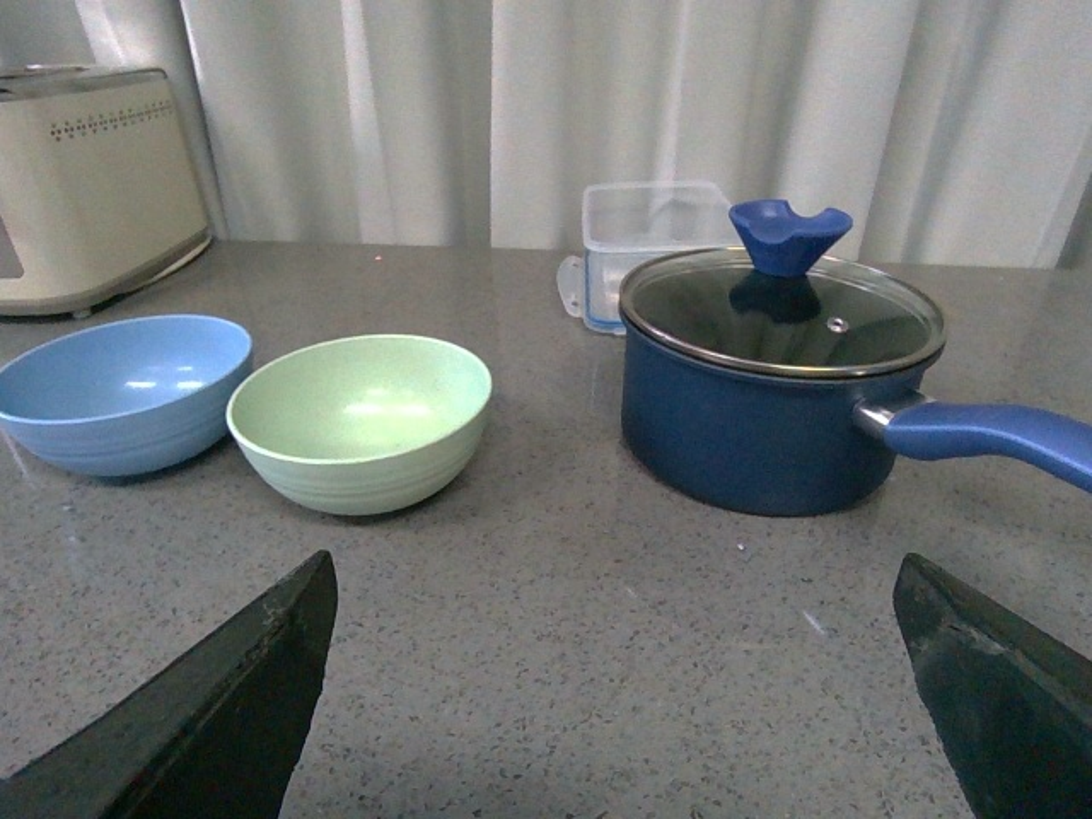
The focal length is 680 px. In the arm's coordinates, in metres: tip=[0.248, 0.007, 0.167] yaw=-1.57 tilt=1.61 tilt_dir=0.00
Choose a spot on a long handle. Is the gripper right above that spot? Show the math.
Long handle: pixel (930, 430)
Spot straight below the gripper: below the picture
Error right in the picture ≈ 0.148 m
Error up in the picture ≈ 0.166 m
Picture right, in the arm's axes = (cos(yaw), sin(yaw)) = (cos(-1.57), sin(-1.57)) = (0.001, -1.000)
Picture up, in the arm's axes = (-sin(yaw), cos(yaw)) = (1.000, 0.001)
Move = error right · picture right + error up · picture up = 0.148 · (0.001, -1.000) + 0.166 · (1.000, 0.001) = (0.166, -0.148) m
Target = tip + move = (0.248, 0.007) + (0.166, -0.148) = (0.414, -0.141) m
Distance to move = √(0.166² + (-0.148)²) = 0.222 m
Lined up (within 0.02 m)? 0.222 ≥ 0.02, so no
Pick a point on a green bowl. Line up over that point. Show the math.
Green bowl: pixel (362, 425)
Spot straight below the gripper: below the picture
Error right in the picture ≈ -0.123 m
Error up in the picture ≈ 0.279 m
Picture right, in the arm's axes = (cos(yaw), sin(yaw)) = (cos(-1.57), sin(-1.57)) = (0.001, -1.000)
Picture up, in the arm's axes = (-sin(yaw), cos(yaw)) = (1.000, 0.001)
Move = error right · picture right + error up · picture up = -0.123 · (0.001, -1.000) + 0.279 · (1.000, 0.001) = (0.279, 0.123) m
Target = tip + move = (0.248, 0.007) + (0.279, 0.123) = (0.527, 0.130) m
Distance to move = √(0.279² + 0.123²) = 0.305 m
Lined up to begin with (within 0.02 m)? 0.305 ≥ 0.02, so no
